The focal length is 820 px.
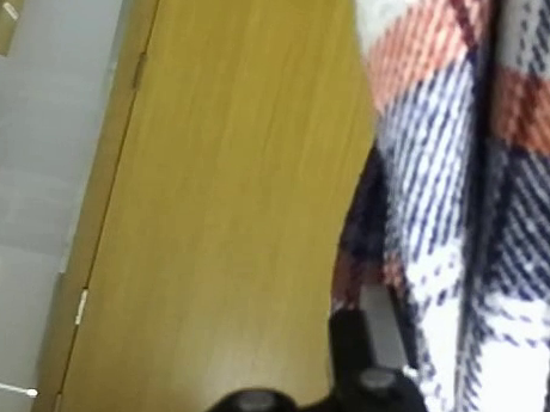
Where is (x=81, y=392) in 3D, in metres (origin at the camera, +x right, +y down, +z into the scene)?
(-0.525, 0.511, 2.229)

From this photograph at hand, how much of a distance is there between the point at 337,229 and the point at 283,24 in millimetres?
588

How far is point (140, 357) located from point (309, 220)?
60.0cm

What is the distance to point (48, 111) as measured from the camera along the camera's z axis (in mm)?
2308

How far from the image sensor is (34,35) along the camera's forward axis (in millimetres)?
2304

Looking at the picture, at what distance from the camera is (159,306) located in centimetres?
224.6

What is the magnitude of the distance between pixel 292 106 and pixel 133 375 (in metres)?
0.862

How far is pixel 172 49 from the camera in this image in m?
2.249

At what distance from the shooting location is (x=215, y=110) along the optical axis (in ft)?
7.413

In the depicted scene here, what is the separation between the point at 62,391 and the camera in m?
2.226

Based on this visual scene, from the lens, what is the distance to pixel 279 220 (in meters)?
2.279

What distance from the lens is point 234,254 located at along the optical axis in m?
2.266

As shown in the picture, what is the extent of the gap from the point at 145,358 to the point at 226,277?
31.5 centimetres

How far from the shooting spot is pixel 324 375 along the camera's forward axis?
2.291 meters

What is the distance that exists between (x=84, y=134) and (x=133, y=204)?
25.6 cm

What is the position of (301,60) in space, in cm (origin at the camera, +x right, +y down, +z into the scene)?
(7.7, -40.2, 228.4)

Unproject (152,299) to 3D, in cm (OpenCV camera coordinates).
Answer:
(-33.4, 25.8, 224.5)
